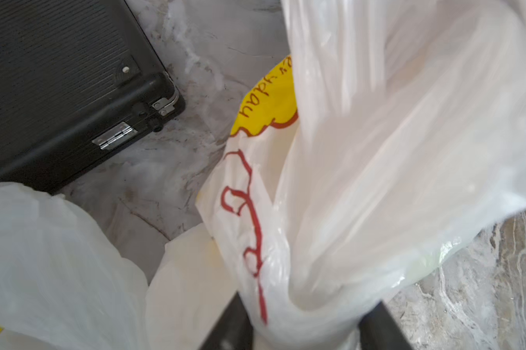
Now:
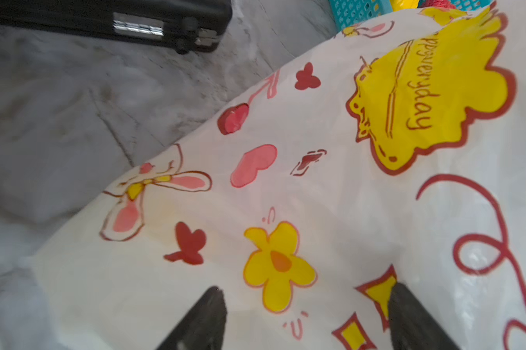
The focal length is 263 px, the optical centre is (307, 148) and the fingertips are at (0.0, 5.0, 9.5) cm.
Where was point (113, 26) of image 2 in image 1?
[101, 148]
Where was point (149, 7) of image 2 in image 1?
[105, 121]
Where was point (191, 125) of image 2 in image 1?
[195, 180]
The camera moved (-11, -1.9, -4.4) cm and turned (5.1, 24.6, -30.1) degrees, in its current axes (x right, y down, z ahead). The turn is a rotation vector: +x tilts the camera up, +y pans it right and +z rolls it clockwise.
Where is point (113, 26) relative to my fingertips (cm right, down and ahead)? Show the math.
In image 1: (101, 148)
Lens distortion: small
With the camera's turn undone = (101, 148) rotated by (-5.1, -24.6, 30.1) degrees = (-133, -32)
Disparity in x = -133 - 113 = -246 px
Pixels from centre = -133 - 307 = -440 px
Depth = (focal length * move right - pixels from centre * move ahead) / disparity = (263 * (-11) - (-440) * (-4.4)) / (-246) = (-2893 - 1936) / (-246) = -4829 / (-246) = 19.6 cm
Right of the camera ~ -14.5 cm
Down from the camera ~ -8.5 cm
Offset = (right, down, depth) - fingertips = (-14.5, -8.5, 19.6) - (0.0, 5.0, 9.5) = (-14.5, -13.5, 10.1) cm
If I closed now, would that point be between the fingertips? no
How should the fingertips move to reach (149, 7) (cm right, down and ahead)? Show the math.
In image 1: (105, 121)
Lens distortion: small
With the camera's turn undone = (105, 121) rotated by (-5.1, -24.6, 30.1) degrees = (-91, -58)
Disparity in x = -91 - 149 = -240 px
Pixels from centre = -91 - 307 = -398 px
Depth = (focal length * move right - pixels from centre * move ahead) / disparity = (263 * (-11) - (-398) * (-4.4)) / (-240) = (-2893 - 1751.2) / (-240) = -4644.2 / (-240) = 19.4 cm
Right of the camera ~ -11.7 cm
Down from the camera ~ -9.8 cm
Offset = (right, down, depth) - fingertips = (-11.7, -9.8, 19.4) - (0.0, 5.0, 9.5) = (-11.7, -14.8, 9.9) cm
If I closed now, would that point be between the fingertips? no
